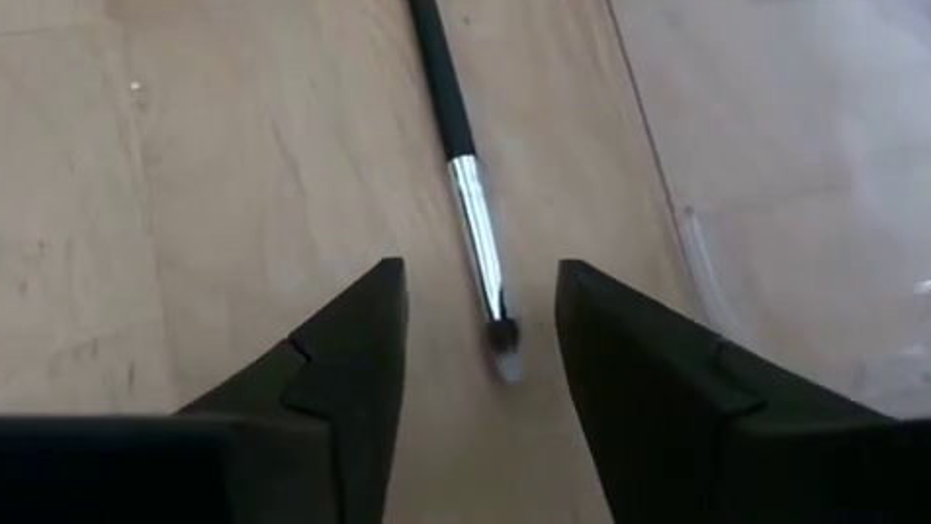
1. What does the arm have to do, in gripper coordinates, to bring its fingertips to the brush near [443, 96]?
left by 6 millimeters, up by 28 millimeters, forward by 22 millimeters
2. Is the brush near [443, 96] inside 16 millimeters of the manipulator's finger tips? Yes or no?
no
